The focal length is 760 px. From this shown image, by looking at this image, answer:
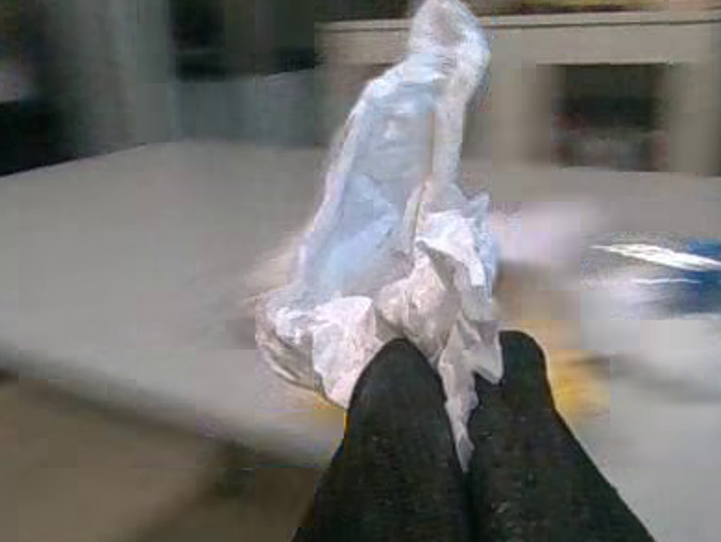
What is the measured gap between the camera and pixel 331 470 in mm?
74

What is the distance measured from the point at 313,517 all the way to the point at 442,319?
0.105ft

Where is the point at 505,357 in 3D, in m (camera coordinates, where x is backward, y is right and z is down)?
(-0.086, 0.017, 0.010)

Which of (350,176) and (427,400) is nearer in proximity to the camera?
(427,400)

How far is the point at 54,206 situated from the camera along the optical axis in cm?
89.3

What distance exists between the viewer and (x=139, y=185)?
92.2 centimetres

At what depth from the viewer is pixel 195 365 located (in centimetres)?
44.0

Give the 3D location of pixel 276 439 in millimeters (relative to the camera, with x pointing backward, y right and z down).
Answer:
(-355, -40, 81)

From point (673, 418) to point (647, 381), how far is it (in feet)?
0.102

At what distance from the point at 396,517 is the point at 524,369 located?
2.9 centimetres

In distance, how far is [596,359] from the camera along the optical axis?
38.9 centimetres

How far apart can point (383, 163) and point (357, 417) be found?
6.9 cm

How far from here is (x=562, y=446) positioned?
0.231ft

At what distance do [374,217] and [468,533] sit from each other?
0.078 m

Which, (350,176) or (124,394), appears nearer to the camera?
(350,176)

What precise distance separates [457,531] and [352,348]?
4.9 centimetres

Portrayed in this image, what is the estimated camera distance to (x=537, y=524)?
0.062 meters

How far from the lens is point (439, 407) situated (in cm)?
7.4

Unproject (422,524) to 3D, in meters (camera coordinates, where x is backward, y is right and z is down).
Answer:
(-0.060, 0.005, 0.021)

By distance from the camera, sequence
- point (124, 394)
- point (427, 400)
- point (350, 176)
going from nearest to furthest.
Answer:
point (427, 400) < point (350, 176) < point (124, 394)

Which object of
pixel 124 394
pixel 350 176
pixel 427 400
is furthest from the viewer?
pixel 124 394

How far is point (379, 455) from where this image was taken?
68 millimetres
